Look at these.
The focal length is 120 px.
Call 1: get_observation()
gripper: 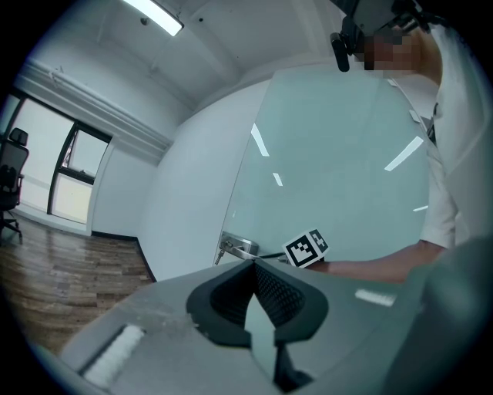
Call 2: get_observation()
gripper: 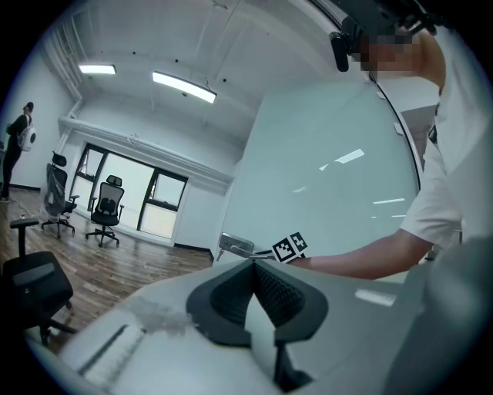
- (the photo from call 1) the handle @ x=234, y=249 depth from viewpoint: 423 mm
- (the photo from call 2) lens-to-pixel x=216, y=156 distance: 2803 mm
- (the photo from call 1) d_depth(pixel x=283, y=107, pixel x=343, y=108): 162 mm
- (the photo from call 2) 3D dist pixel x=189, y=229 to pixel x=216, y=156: 1940 mm
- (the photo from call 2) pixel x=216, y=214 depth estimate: 2930 mm
